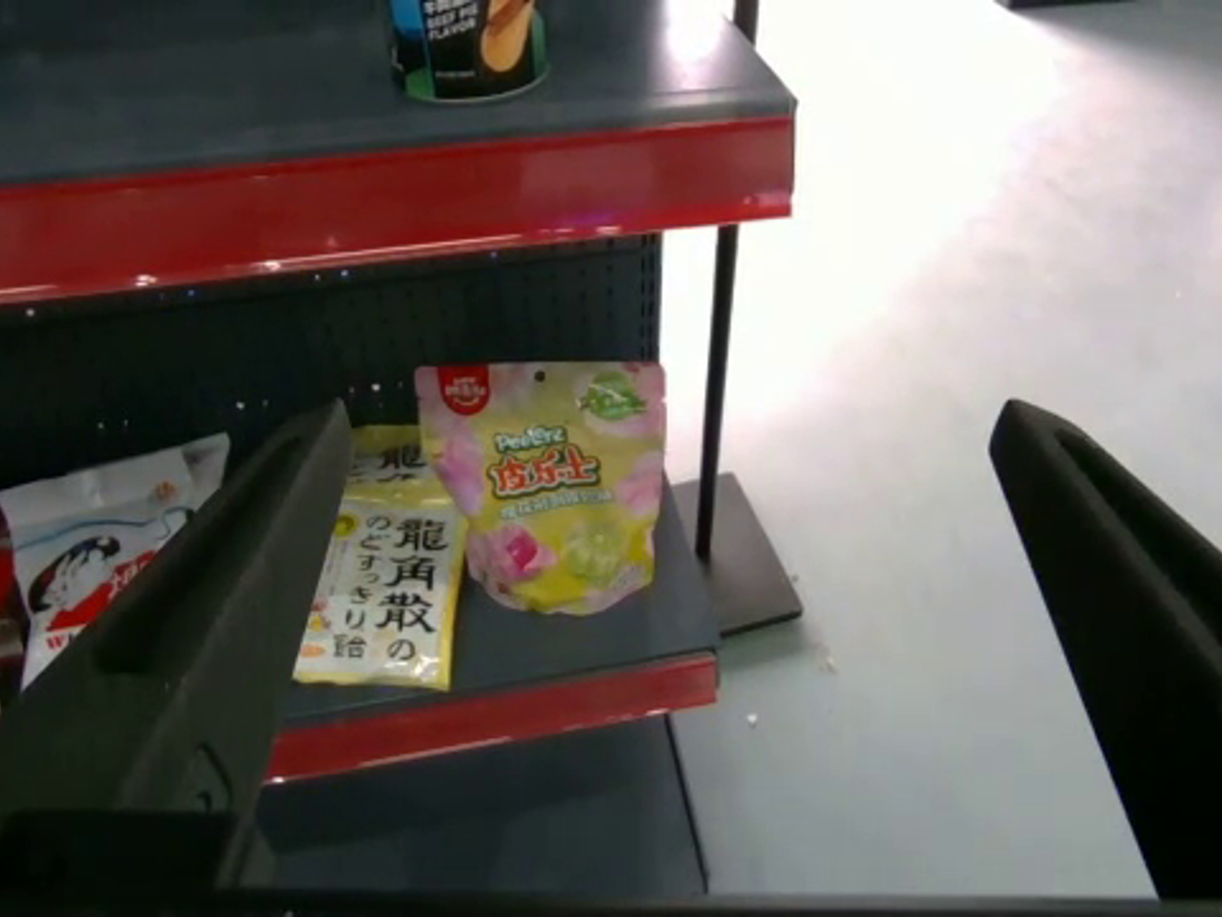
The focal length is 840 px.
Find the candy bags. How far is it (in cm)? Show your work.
Pixel: (543, 485)
Opposite edges: (446, 489), (663, 489)
Apparent span = 663 - 446 = 217 px
True span: about 15.5 cm
Distance from the camera = focal length * true span / apparent span = 840 * 15.5 / 217 = 60.0 cm
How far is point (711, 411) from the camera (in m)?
1.11
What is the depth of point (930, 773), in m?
1.11
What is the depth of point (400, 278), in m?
0.70
